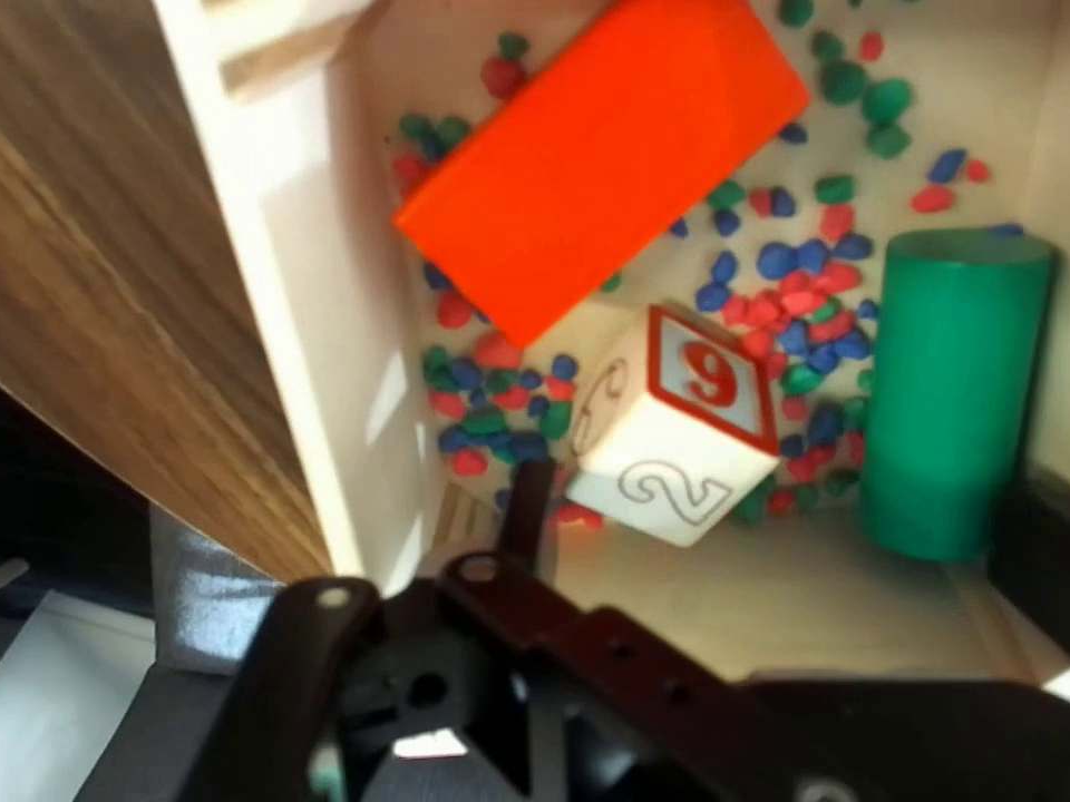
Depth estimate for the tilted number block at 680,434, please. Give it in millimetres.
150
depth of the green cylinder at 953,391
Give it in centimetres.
15.3
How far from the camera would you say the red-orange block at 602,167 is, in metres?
0.137
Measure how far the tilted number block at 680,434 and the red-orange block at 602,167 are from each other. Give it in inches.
1.9
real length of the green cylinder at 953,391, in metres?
0.066
